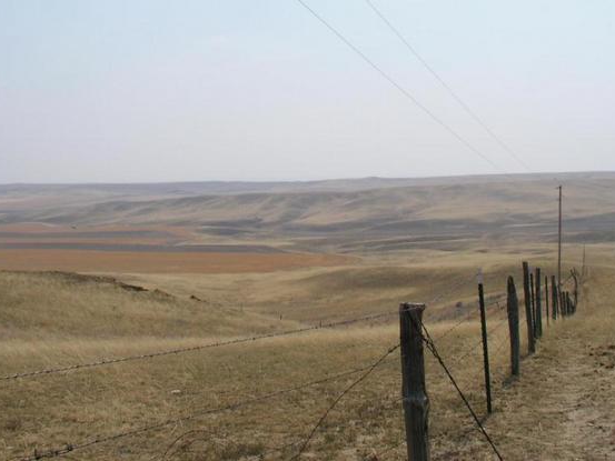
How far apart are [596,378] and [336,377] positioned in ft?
17.2

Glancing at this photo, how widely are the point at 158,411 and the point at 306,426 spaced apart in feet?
10.9

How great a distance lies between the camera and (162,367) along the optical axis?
17016mm

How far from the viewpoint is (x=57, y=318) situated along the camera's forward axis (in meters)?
26.8

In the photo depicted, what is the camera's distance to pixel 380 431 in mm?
10768

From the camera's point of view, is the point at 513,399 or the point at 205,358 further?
the point at 205,358

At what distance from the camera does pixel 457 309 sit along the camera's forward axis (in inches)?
1452

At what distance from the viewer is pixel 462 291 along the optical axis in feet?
144

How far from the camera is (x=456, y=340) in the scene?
1939 cm

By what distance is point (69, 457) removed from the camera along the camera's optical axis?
10500 millimetres

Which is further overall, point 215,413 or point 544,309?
point 544,309

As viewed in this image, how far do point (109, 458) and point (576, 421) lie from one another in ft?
22.8

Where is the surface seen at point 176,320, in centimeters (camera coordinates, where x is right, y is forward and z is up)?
(-533, 2924, -366)

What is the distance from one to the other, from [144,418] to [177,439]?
6.76 ft

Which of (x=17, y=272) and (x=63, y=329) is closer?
(x=63, y=329)

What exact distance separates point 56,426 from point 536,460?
26.3 feet

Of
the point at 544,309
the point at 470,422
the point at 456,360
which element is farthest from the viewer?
the point at 544,309

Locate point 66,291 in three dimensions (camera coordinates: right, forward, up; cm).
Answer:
(-1034, 3085, -262)

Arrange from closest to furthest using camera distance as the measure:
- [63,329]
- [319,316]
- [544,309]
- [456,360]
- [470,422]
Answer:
[470,422] < [456,360] < [63,329] < [544,309] < [319,316]

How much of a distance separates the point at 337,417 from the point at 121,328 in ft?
55.0

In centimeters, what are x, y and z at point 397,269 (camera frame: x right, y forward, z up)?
(667, 5322, -289)

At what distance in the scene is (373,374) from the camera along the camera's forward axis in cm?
1559

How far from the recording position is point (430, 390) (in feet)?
43.3
